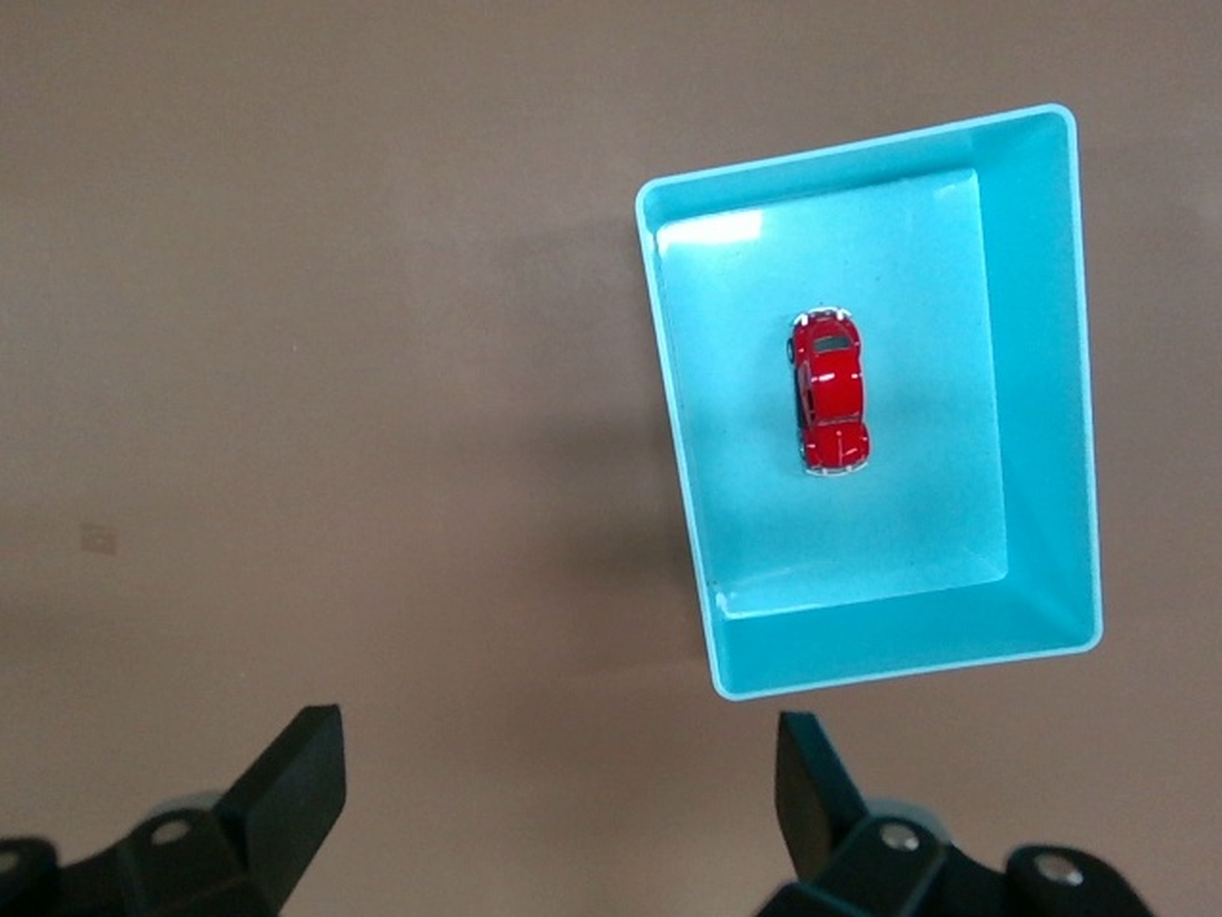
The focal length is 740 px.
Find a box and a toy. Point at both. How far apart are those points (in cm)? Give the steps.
Box: at (1043, 383), depth: about 46.2 cm
Toy: at (831, 390), depth: about 49.1 cm
Offset across the image: about 12.6 cm
Depth offset = 49.1 - 46.2 = 2.9 cm
Distance = sqrt(offset across the image^2 + depth offset^2) = sqrt(12.6^2 + 2.9^2) = 12.9 cm
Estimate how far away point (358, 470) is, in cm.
55.6
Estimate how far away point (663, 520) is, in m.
0.551
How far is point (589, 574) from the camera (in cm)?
56.1
